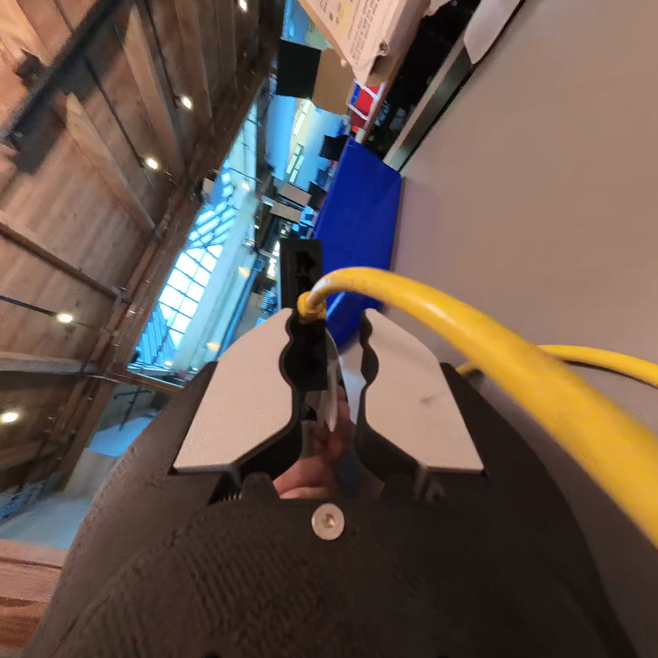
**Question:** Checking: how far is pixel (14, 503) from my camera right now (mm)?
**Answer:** It's about 3389 mm away.

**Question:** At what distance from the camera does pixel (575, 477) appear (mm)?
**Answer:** 95 mm.

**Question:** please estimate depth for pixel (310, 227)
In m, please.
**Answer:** 3.580 m, roughly.

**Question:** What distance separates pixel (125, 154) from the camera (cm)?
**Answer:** Pixel (125, 154) sits about 379.7 cm away.

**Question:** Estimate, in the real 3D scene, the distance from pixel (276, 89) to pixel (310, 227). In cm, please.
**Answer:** Estimated: 194.5 cm.

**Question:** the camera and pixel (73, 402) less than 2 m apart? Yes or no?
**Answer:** No

